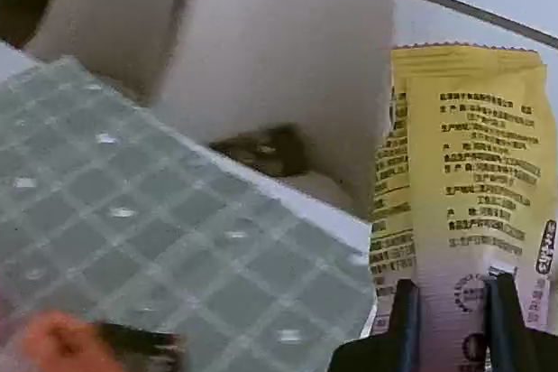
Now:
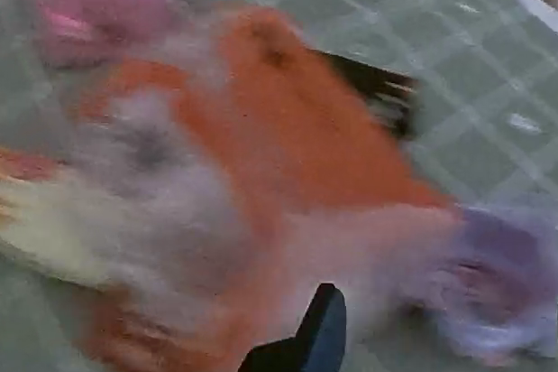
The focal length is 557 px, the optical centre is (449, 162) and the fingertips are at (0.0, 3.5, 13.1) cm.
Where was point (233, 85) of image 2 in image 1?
out of view
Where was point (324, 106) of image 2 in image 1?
out of view
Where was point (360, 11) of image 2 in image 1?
[145, 267]
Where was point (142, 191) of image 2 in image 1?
out of view
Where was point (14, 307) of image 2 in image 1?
out of view
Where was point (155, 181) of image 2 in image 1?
out of view
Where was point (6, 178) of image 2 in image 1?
out of view
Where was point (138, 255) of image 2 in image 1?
out of view
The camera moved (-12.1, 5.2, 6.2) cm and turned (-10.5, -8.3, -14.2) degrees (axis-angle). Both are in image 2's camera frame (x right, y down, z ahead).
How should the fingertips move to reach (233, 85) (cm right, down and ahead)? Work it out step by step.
In image 1: out of view, so can't triangulate
Estimated depth ~ 21.5 cm
Right of the camera ~ -8.9 cm
Down from the camera ~ -3.2 cm
Offset = (right, down, depth) - fingertips = (-8.9, -3.2, 21.5) - (0.0, 3.5, 13.1) = (-8.9, -6.7, 8.4) cm
Between the fingers? no
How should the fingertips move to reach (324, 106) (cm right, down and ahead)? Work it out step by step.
In image 1: out of view, so can't triangulate
Estimated depth ~ 23.1 cm
Right of the camera = (x - centre x) * depth / focal length = (324 - 449) * 23.1 / 557 = -5.2 cm
Down from the camera = (y - centre y) * depth / focal length = (106 - 162) * 23.1 / 557 = -2.3 cm
Offset = (right, down, depth) - fingertips = (-5.2, -2.3, 23.1) - (0.0, 3.5, 13.1) = (-5.2, -5.8, 10.0) cm
Between the fingers? no
